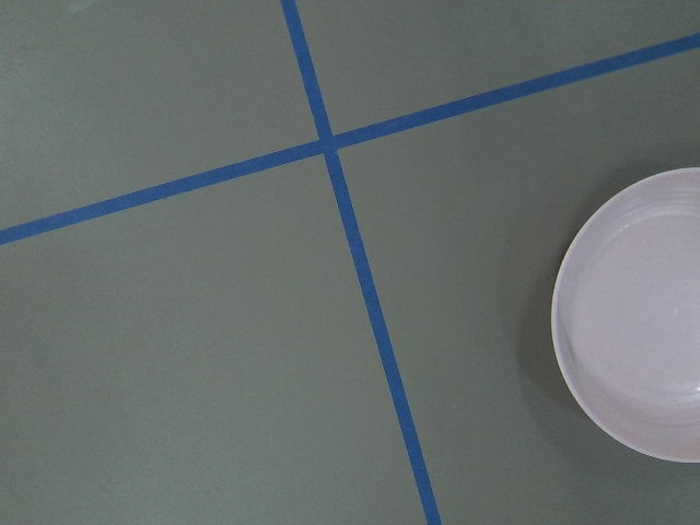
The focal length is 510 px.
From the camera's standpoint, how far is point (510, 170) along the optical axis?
1.186 feet

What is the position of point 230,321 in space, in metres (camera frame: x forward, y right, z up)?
(0.365, -0.086, -0.041)

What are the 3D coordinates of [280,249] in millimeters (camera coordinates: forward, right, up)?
(363, -50, 11)

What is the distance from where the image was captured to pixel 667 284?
0.36 m

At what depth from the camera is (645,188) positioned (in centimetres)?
33.9

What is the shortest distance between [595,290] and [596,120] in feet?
0.40

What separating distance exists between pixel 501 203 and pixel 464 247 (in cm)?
4.1

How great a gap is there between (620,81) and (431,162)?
146 millimetres

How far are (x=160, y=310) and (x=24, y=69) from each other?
0.20 m

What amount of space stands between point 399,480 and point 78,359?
24.9 centimetres

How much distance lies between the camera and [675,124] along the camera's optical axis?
1.181ft

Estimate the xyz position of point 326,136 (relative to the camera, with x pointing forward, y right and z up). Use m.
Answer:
(0.361, -0.017, 0.091)

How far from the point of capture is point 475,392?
1.207 feet

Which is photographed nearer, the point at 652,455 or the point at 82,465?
the point at 652,455

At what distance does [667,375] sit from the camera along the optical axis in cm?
36.1

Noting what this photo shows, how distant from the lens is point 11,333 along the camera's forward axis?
0.36 m

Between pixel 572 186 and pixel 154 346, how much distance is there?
0.32m

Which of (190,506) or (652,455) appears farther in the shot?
(190,506)

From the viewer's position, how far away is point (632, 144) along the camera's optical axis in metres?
0.36

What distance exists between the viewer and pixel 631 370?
0.36 meters
